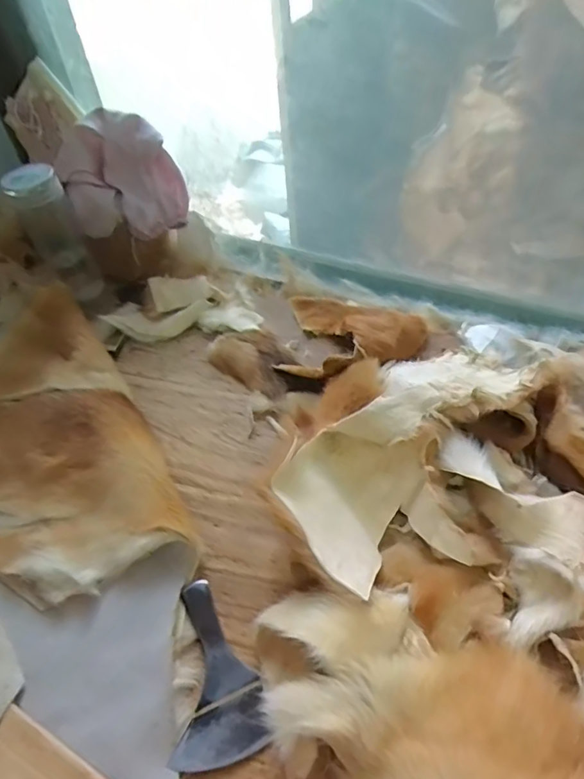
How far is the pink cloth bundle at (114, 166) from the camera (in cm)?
66.3
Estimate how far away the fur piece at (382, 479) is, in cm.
47.0
